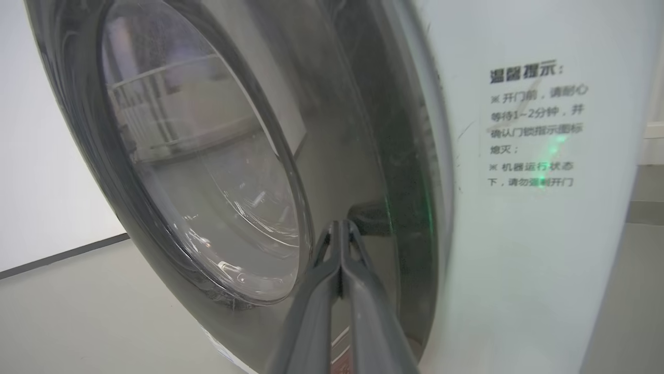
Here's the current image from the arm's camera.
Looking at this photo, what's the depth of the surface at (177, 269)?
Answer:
12.9 inches
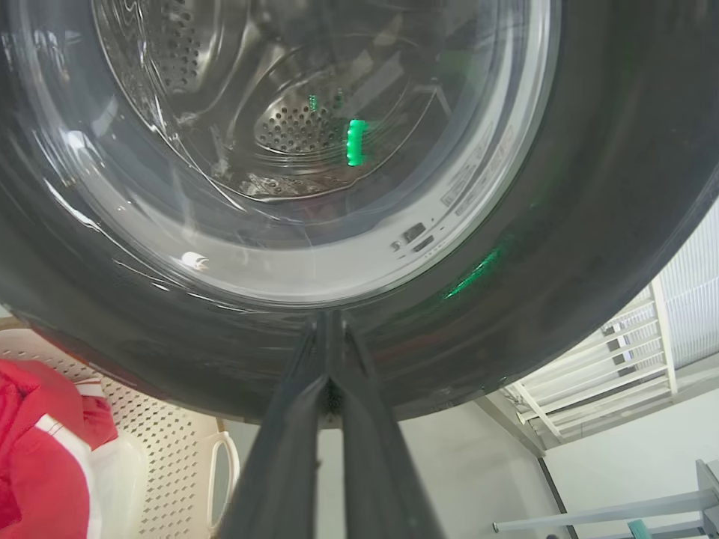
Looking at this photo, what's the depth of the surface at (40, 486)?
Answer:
10.7 inches
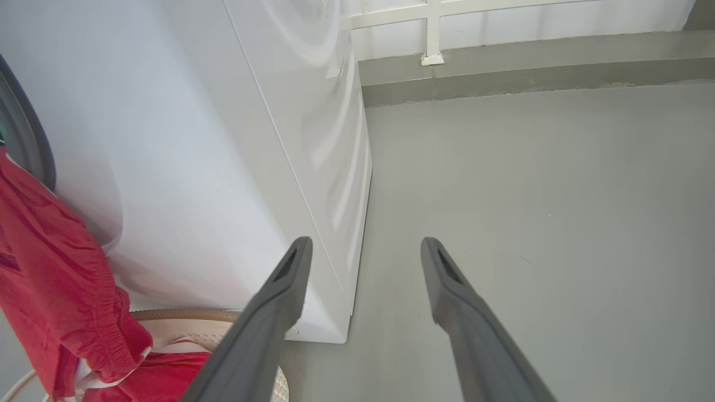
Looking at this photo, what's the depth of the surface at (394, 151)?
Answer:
29.2 inches
